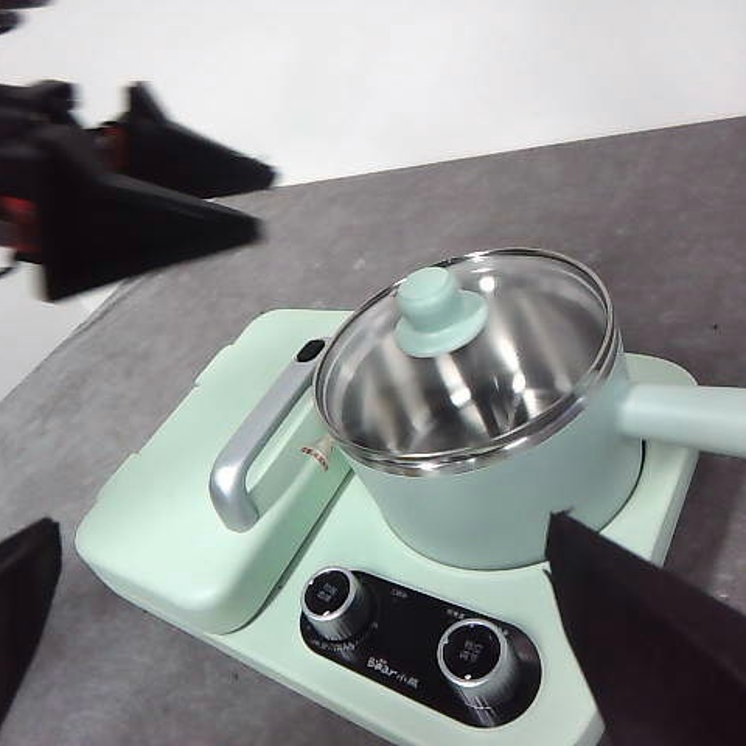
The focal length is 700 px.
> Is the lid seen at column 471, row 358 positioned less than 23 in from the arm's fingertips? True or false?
true
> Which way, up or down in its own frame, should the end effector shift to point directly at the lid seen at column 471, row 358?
down
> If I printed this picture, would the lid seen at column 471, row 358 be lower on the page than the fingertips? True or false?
false
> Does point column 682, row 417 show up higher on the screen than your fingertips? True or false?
true
